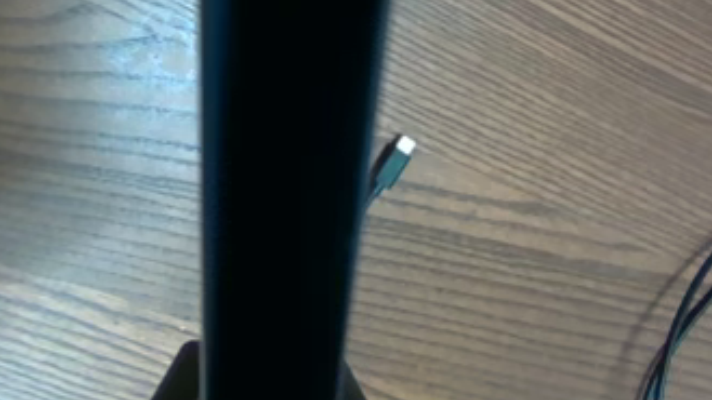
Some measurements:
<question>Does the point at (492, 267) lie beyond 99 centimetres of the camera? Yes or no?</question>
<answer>no</answer>
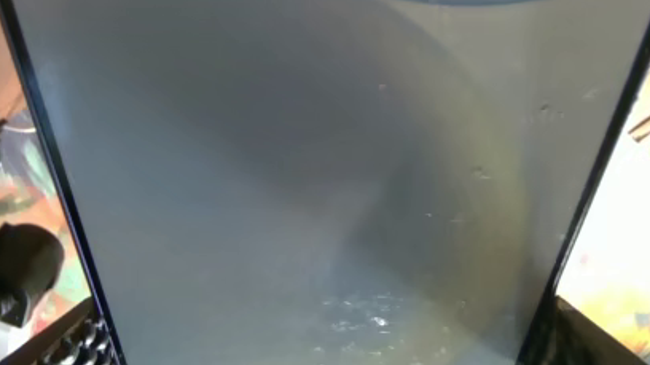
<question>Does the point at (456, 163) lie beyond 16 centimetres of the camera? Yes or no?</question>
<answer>no</answer>
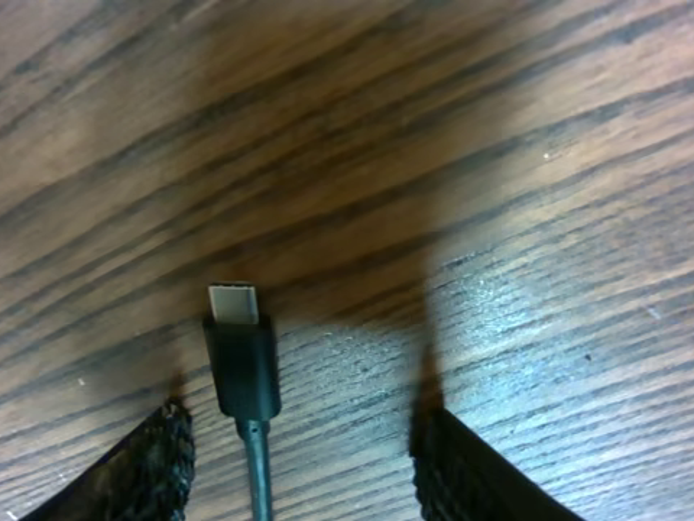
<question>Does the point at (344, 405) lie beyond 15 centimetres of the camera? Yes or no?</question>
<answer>no</answer>
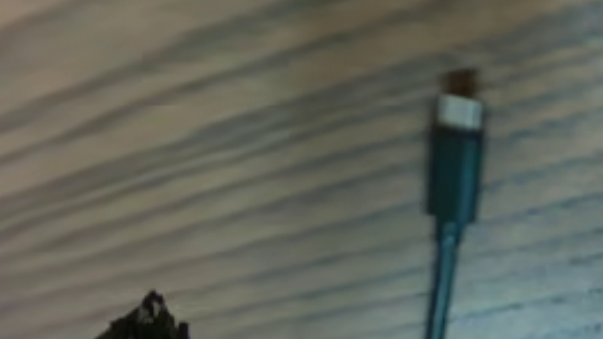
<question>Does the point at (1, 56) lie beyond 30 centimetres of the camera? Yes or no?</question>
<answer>no</answer>
